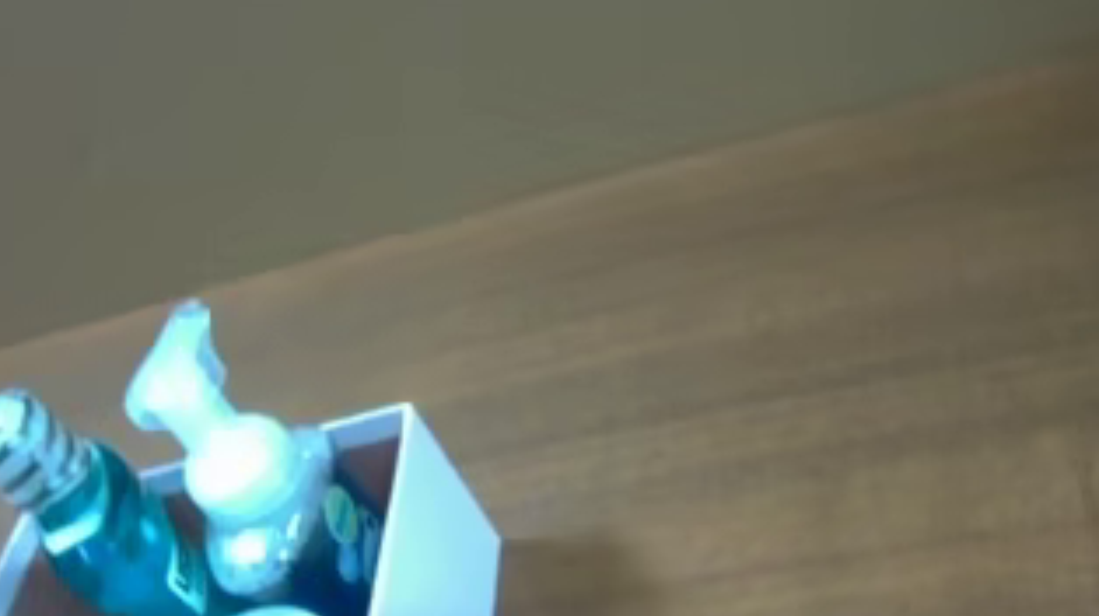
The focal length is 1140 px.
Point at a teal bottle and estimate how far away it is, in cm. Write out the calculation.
Location: (120, 558)
Endpoints: (51, 556), (137, 484)
Size in the image = √((137 − 51)² + (556 − 484)²) = 112 px
True size ≈ 3.9 cm
Distance = focal length × true size / size in the image = 1140 × 3.9 / 112 = 39.7 cm
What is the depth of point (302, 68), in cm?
66.7
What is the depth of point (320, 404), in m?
0.649
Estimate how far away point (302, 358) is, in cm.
68.8
